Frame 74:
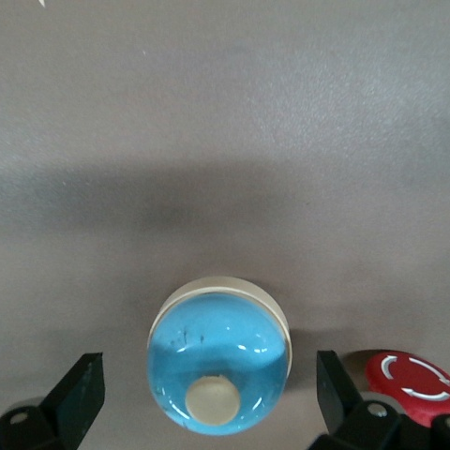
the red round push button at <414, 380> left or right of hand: right
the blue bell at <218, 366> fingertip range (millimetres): 33
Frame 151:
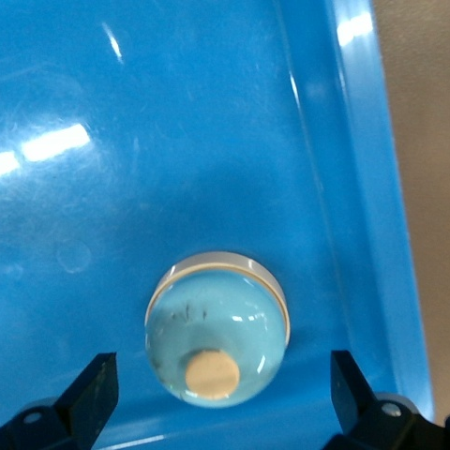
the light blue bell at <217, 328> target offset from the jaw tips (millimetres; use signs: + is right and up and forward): (-1, +23, -22)
